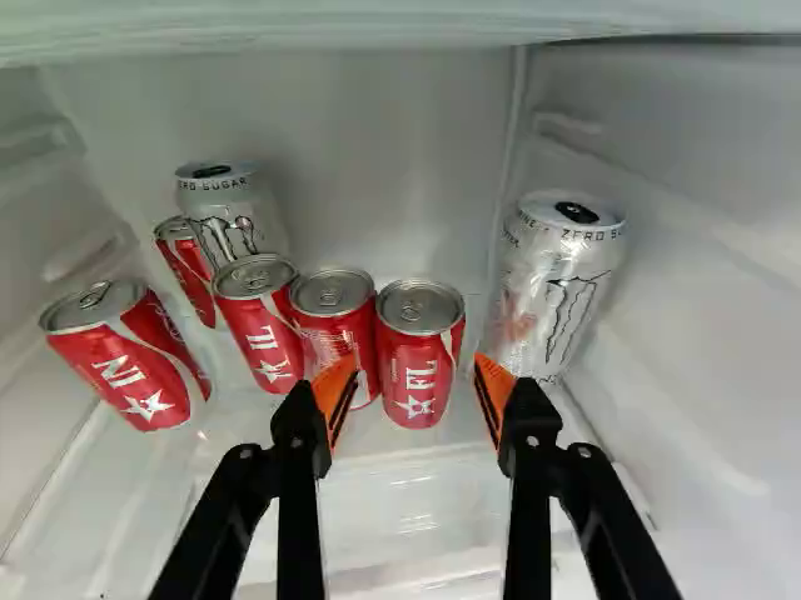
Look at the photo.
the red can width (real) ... 49 millimetres
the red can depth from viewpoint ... 170 millimetres
